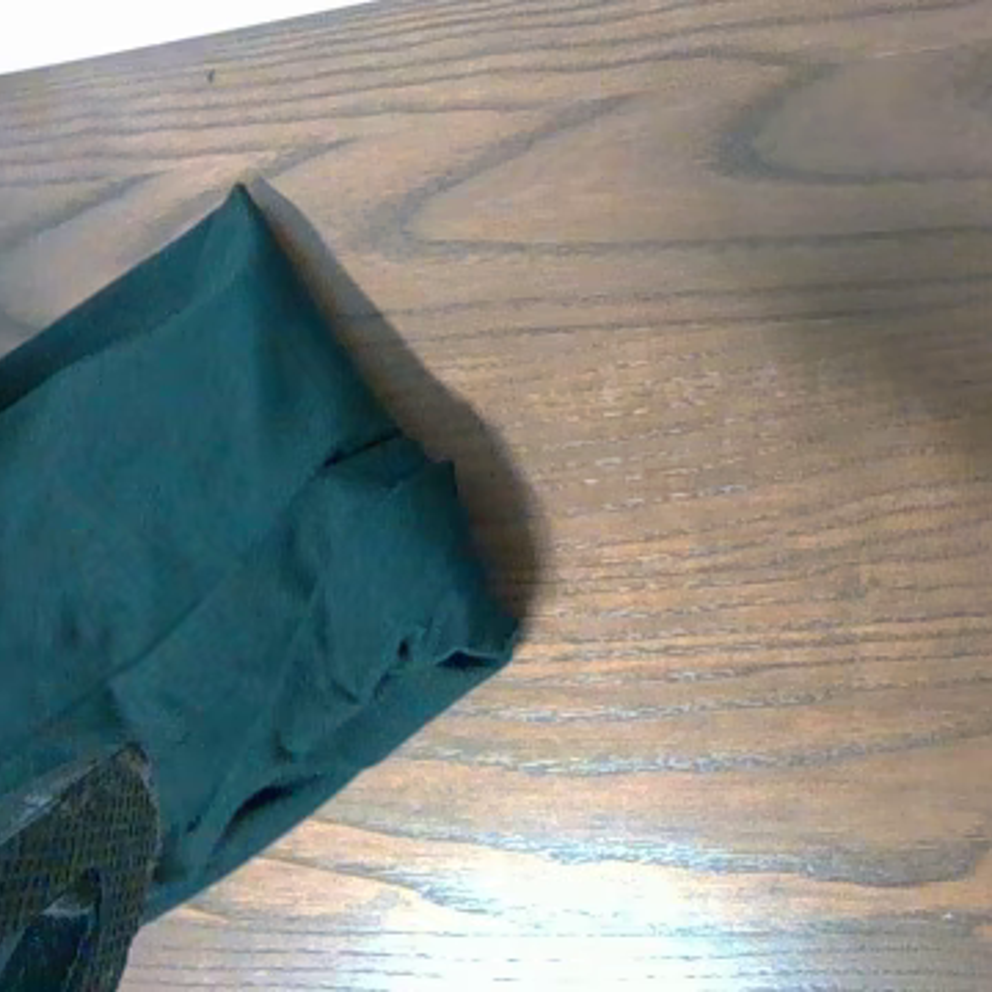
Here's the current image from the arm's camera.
(1) Report the distance the dark cloth at pixel (139, 555) lies ahead of the fingertips along the gripper's heading.
Solution: Still 20.8 cm.
(2) Sideways adjustment for the dark cloth at pixel (139, 555)?
Solution: 16.4 cm to the left.
